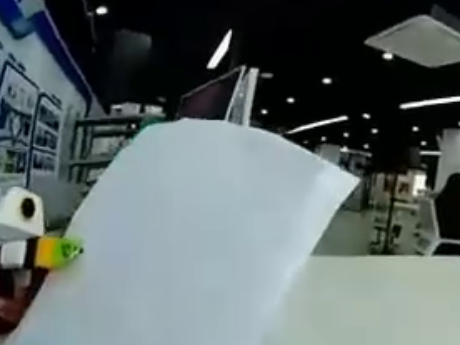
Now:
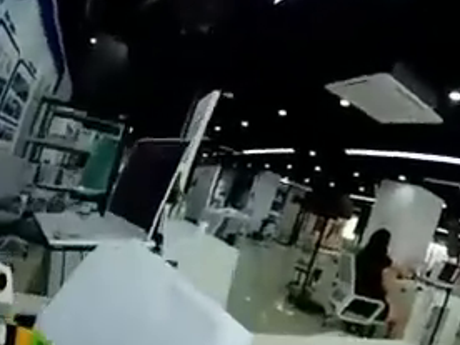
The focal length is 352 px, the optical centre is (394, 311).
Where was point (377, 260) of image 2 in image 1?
[457, 201]
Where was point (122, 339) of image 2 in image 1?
[177, 211]
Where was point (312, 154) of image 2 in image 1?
[366, 116]
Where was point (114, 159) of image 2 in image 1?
hidden
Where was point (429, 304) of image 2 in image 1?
out of view
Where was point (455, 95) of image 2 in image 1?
out of view
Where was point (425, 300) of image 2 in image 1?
out of view
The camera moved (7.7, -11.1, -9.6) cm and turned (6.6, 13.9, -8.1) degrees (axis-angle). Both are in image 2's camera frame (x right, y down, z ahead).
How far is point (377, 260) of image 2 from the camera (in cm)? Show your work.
In image 1: (457, 201)
Lens distortion: too large to triangulate
Depth by eye ≈ 324.3 cm
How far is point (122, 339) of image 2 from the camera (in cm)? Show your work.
In image 1: (177, 211)
Lens distortion: too large to triangulate
Depth by eye ≈ 28.8 cm
